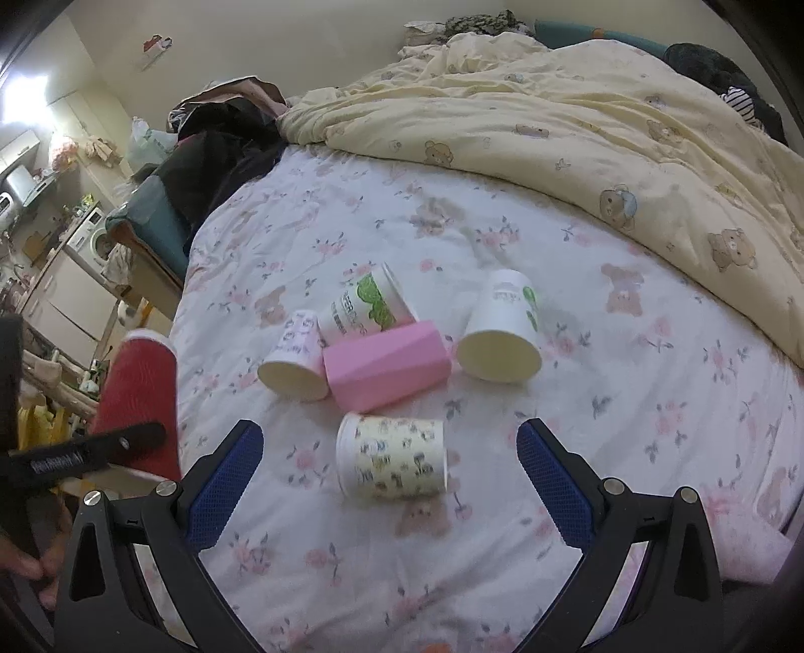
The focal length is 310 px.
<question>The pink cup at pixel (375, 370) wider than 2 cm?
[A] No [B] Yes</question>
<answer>B</answer>
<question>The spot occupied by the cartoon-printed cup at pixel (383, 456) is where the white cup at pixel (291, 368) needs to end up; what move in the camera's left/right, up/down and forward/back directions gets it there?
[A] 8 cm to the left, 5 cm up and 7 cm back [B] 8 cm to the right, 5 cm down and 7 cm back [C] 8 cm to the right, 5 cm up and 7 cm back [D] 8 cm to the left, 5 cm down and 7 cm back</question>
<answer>B</answer>
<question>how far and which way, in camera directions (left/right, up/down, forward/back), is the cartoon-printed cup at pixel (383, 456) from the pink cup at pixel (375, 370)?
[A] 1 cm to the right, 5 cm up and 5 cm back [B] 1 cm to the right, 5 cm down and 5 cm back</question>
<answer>B</answer>
